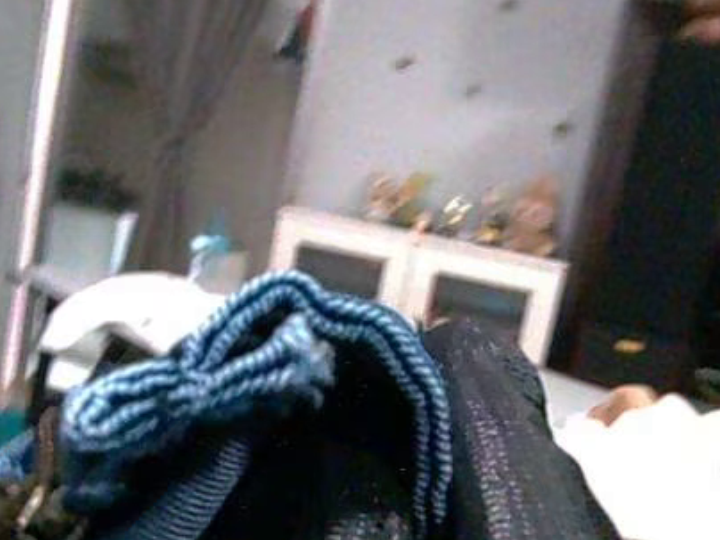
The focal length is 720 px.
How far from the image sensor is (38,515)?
0.212 ft

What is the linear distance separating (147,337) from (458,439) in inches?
33.67

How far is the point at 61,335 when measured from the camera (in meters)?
0.930

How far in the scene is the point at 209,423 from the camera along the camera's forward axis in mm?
63

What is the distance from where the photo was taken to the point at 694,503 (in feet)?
2.002

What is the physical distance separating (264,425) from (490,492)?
21 mm

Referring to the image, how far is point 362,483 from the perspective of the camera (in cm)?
6.4

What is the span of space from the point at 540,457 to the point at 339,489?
1.8 cm

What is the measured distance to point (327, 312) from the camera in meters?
0.067

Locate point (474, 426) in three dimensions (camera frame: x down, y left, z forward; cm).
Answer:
(1.4, -1.0, 6.4)

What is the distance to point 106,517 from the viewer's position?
0.210 ft

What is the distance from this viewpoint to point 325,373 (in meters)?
0.066

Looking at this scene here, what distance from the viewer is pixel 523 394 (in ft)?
0.227

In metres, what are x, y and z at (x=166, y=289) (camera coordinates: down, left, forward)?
(0.029, 0.284, 1.048)

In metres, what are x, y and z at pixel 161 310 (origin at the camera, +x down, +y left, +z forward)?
(0.056, 0.273, 0.979)
